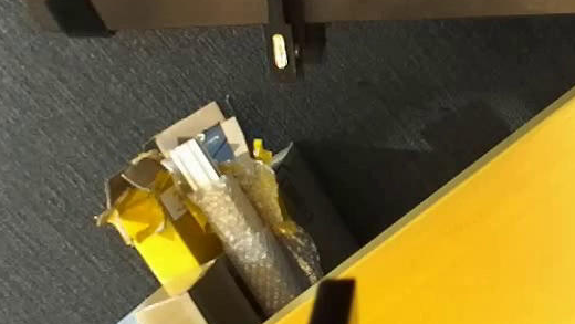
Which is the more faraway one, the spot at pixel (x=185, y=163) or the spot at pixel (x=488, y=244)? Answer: spot at pixel (x=185, y=163)
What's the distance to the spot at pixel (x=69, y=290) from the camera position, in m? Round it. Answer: 1.6
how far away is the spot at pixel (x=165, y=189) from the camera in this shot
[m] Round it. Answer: 1.2
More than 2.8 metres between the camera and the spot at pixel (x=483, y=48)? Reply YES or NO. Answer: NO
